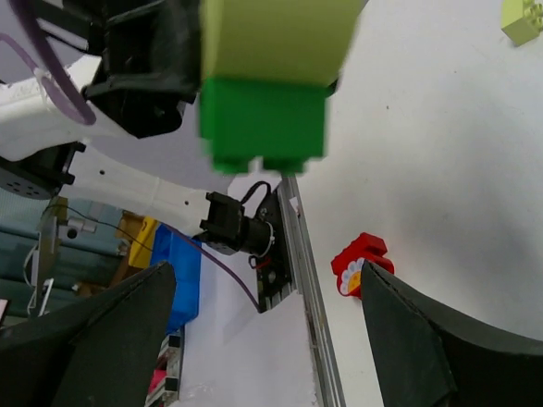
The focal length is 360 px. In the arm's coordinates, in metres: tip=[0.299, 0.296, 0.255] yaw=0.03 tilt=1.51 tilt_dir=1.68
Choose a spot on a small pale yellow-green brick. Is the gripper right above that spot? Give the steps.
Small pale yellow-green brick: pixel (522, 23)
Where the gripper would land: (540, 353)
Gap right in the picture: about 0.097 m, ignoring height (the point only appears left of the landing spot because of the viewpoint)
Gap up in the picture: about 0.268 m
Picture right, in the arm's axes = (cos(yaw), sin(yaw)) = (cos(0.03), sin(0.03)) = (1.000, 0.030)
Picture up, in the arm's axes = (-sin(yaw), cos(yaw)) = (-0.030, 1.000)
Move = gap right * picture right + gap up * picture up = 0.097 * (1.000, 0.030) + 0.268 * (-0.030, 1.000) = (0.089, 0.271) m
Goal = tip + move = (0.299, 0.296) + (0.089, 0.271) = (0.388, 0.567) m
Distance to move = sqrt(0.089^2 + 0.271^2) = 0.285 m
Lined up (within 0.02 m)? 0.285 >= 0.02, so no
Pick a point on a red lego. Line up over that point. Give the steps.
Red lego: pixel (368, 247)
Where the gripper would land: (540, 353)
Gap right in the picture: about -0.123 m
Gap up in the picture: about 0.139 m
Picture right, in the arm's axes = (cos(yaw), sin(yaw)) = (cos(0.03), sin(0.03)) = (1.000, 0.030)
Picture up, in the arm's axes = (-sin(yaw), cos(yaw)) = (-0.030, 1.000)
Move = gap right * picture right + gap up * picture up = -0.123 * (1.000, 0.030) + 0.139 * (-0.030, 1.000) = (-0.127, 0.135) m
Goal = tip + move = (0.299, 0.296) + (-0.127, 0.135) = (0.172, 0.431) m
Distance to move = sqrt((-0.127)^2 + 0.135^2) = 0.185 m
Already lined up (within 0.02 m)? 0.185 >= 0.02, so no
